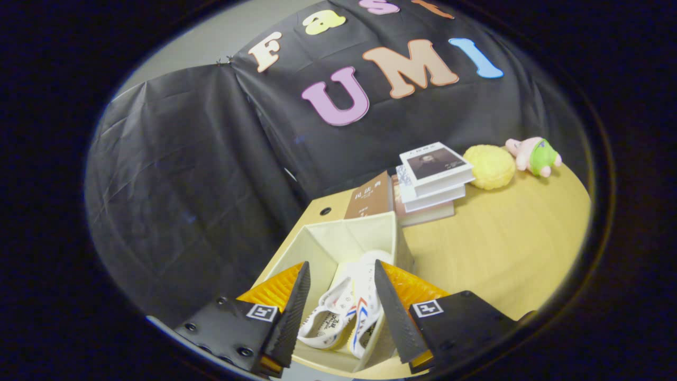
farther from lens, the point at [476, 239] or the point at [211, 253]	point at [211, 253]
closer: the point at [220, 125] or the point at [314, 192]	point at [220, 125]
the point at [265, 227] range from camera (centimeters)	85.2
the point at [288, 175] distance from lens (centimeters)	106.8
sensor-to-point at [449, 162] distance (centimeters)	41.1
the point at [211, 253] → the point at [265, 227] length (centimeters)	34.5
